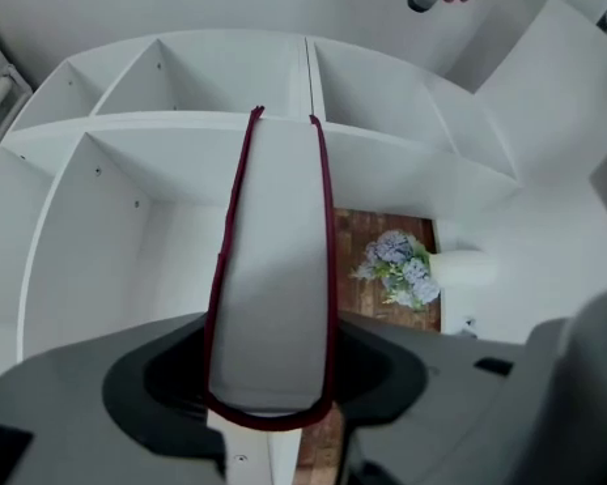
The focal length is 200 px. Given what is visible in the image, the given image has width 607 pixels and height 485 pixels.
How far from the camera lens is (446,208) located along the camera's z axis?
0.448 m

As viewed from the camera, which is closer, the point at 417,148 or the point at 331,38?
the point at 417,148

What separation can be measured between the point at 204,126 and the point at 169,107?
1.095 ft

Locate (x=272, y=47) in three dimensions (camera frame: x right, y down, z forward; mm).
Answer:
(-46, -400, 288)

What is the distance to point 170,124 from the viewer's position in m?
0.174

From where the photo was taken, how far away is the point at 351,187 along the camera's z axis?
0.364 meters

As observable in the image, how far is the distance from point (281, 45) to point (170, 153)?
0.326 m

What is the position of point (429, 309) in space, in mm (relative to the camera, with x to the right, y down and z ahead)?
(376, 203, 553)

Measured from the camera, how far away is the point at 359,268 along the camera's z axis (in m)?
0.418

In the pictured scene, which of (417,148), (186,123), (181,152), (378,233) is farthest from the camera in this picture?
(378,233)

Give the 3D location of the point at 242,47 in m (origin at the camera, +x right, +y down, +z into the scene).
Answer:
(-0.110, -0.405, 0.279)

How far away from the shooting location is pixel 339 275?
0.509 m

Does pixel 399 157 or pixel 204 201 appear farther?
pixel 204 201

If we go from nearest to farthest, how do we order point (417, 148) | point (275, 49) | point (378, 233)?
point (417, 148) → point (275, 49) → point (378, 233)

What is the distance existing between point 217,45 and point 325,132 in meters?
0.337

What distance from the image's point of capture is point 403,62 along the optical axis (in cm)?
33.1

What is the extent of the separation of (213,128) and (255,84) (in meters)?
0.310

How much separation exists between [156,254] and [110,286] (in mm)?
119

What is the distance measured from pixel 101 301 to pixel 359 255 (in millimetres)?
580

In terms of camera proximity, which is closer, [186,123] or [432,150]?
[186,123]

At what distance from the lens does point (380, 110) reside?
460 millimetres

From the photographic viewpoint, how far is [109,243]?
9.70 inches

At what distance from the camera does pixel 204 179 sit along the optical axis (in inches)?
11.62
